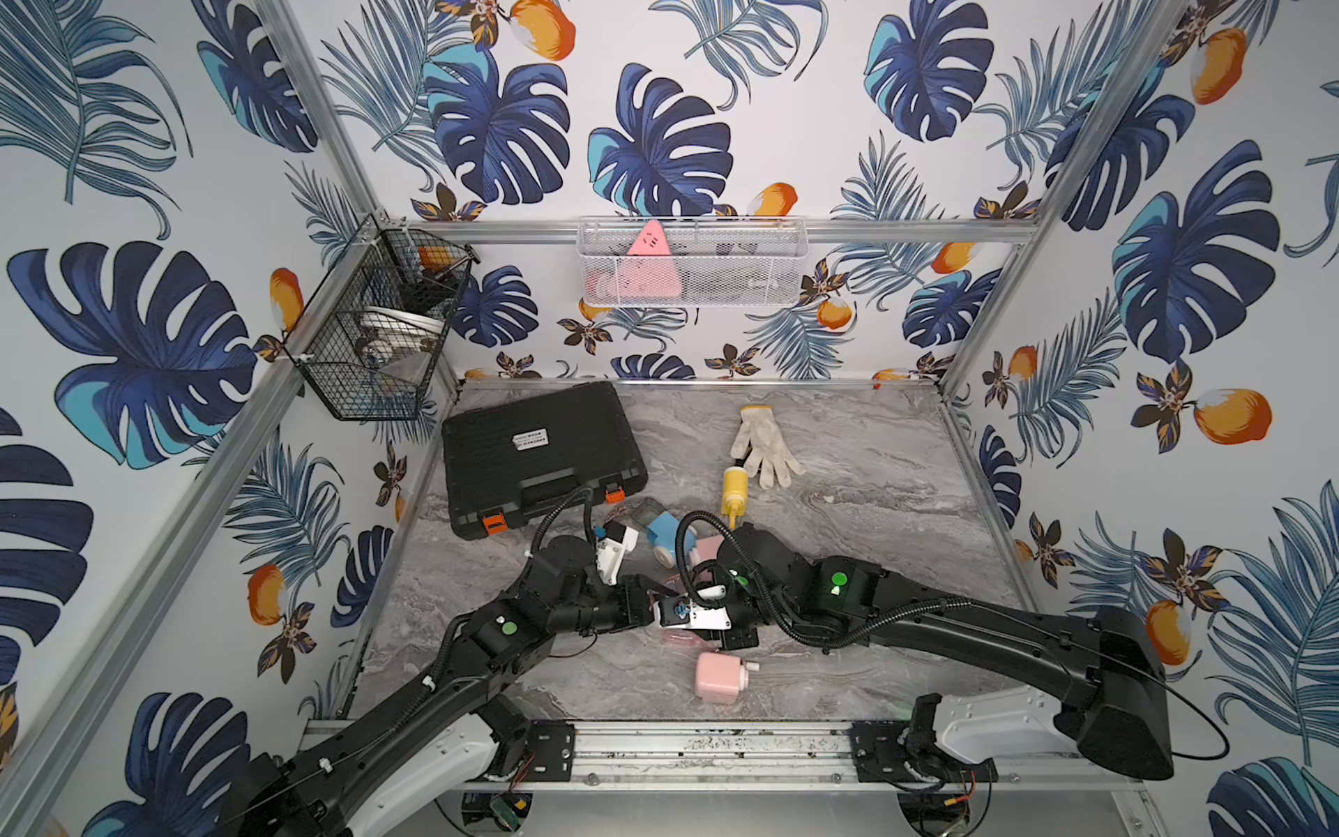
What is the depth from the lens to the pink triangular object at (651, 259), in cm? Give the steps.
True size ≈ 13.2 cm
Edges: (651, 220), (651, 298)
Apparent size = 298 − 220 = 78 px
Focal length ≈ 520 px
Depth = focal length × true size / apparent size = 520 × 13.2 / 78 = 88.0 cm
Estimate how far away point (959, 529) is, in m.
1.003
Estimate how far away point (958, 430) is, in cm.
121.3
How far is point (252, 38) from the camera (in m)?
0.688
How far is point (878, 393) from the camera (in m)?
1.243
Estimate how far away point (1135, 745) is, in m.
0.413
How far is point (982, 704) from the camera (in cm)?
59.6
